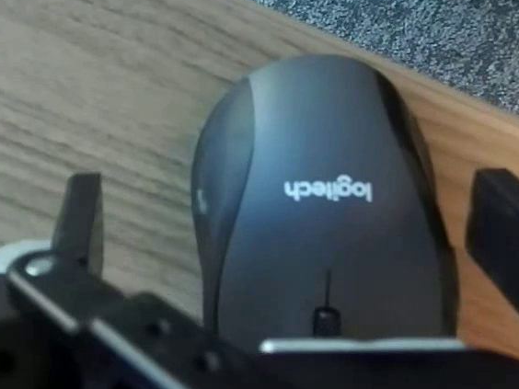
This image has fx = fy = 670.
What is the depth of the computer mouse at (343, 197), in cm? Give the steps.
True size ≈ 6.4 cm
Edges: (193, 210), (435, 190)
Apparent size = √((435 − 193)² + (210 − 190)²) = 243 px
Distance from the camera = focal length × true size ÷ apparent size = 670 × 6.4 ÷ 243 = 17.6 cm
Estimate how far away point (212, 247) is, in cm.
17.6
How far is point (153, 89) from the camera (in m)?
0.201
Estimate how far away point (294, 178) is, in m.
0.172
